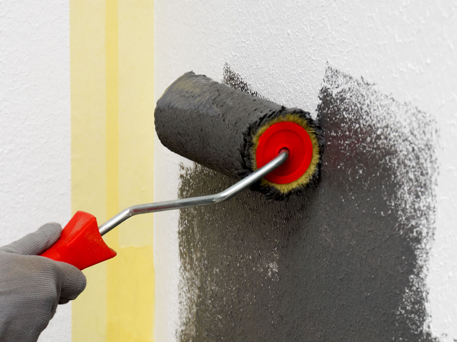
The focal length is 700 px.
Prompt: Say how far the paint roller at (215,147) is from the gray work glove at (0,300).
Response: 0.236 m

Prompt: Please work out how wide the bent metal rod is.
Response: 0.008 m

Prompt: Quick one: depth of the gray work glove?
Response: 0.627 m

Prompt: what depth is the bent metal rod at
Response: 0.636 m

